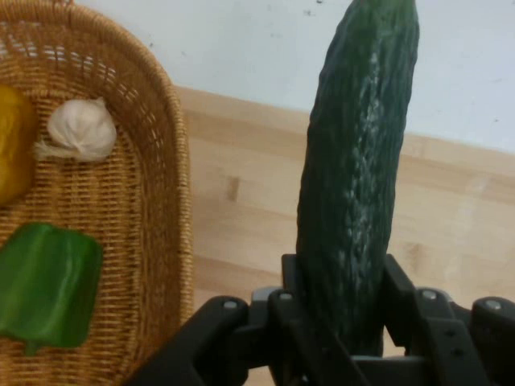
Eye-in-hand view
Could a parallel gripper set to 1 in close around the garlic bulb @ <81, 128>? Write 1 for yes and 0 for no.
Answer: 0
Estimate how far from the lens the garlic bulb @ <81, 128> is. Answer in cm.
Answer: 36.3
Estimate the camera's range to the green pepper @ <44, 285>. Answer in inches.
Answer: 12.7
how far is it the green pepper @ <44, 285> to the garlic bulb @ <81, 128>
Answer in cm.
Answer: 11.7
